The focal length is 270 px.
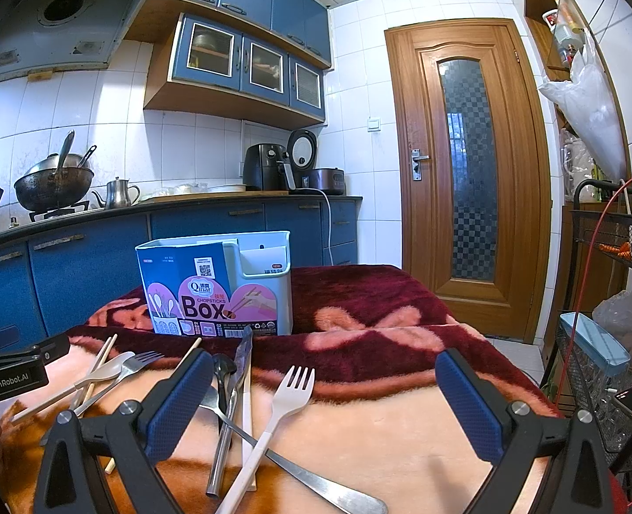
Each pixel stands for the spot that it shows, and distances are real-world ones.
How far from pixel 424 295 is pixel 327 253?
1.05 metres

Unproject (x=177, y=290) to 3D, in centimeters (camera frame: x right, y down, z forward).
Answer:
(-15.6, 3.6, 27.3)

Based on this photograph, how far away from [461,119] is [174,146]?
150.6 centimetres

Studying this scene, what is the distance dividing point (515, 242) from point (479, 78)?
931mm

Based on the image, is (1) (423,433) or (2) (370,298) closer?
(1) (423,433)

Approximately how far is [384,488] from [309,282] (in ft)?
1.34

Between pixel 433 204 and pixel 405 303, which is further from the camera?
pixel 433 204

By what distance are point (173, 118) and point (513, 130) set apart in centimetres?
175.4

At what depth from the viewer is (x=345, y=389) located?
0.19 metres

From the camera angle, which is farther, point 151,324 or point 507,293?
point 507,293

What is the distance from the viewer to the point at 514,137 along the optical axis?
1.02 meters

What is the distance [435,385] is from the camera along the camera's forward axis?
177 millimetres

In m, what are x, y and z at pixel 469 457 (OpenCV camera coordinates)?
(0.087, 0.112, 0.102)

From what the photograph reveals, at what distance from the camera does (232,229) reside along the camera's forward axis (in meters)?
0.91

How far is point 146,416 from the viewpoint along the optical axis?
5.7cm

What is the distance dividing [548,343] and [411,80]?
5.302 feet

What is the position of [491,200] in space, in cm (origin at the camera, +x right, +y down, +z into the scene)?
(91.7, -31.0, 117.9)

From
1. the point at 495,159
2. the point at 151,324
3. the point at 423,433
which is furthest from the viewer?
the point at 495,159

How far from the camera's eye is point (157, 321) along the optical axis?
293mm

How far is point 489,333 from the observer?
4.156 feet

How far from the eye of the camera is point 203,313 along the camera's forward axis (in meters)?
0.28

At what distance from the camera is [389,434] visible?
0.14m

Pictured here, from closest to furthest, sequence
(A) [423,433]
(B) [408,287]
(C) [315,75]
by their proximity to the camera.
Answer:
(A) [423,433] → (B) [408,287] → (C) [315,75]
